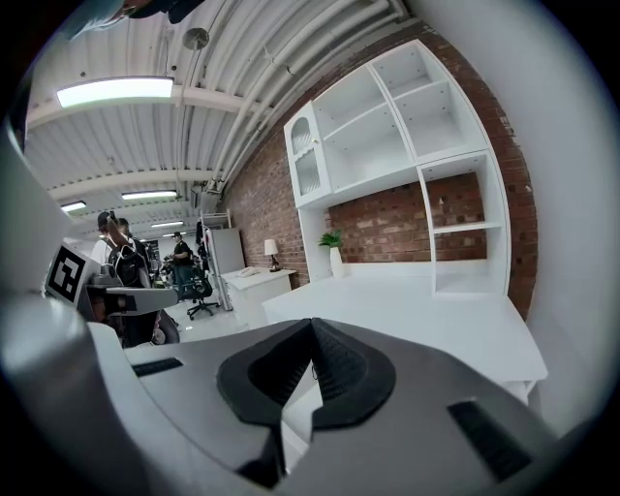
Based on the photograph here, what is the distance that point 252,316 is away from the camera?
1247mm

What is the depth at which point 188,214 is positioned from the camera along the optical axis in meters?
4.073

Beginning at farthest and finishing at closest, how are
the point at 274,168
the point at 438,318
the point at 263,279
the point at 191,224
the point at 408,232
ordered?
the point at 191,224 → the point at 274,168 → the point at 263,279 → the point at 408,232 → the point at 438,318

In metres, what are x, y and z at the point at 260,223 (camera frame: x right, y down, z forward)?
(-0.745, -0.339, 2.051)

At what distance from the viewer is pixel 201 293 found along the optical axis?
7.159 ft

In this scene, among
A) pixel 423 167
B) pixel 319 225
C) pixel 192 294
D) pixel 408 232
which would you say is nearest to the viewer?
pixel 423 167

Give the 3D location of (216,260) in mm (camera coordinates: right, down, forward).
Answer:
(-1647, 234, 2284)

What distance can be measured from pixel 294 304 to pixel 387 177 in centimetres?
72.3

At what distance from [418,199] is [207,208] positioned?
5.056 m

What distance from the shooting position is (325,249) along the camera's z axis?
42.59 inches

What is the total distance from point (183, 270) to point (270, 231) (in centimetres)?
195.9

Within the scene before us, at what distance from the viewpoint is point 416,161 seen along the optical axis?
441 millimetres

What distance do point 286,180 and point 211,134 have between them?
1691mm

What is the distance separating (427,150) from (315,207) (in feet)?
2.507

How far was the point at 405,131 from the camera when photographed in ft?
1.431

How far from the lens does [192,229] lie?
165.84 inches

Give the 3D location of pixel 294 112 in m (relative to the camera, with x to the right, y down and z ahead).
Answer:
(-0.176, -1.430, 1.240)

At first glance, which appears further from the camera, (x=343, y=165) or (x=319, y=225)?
(x=319, y=225)

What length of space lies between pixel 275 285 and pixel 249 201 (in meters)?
1.524

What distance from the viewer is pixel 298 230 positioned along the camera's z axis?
1.473 meters

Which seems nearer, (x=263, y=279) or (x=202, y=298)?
(x=263, y=279)

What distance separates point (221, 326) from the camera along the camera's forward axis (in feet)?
5.932

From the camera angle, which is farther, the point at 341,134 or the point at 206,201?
the point at 206,201
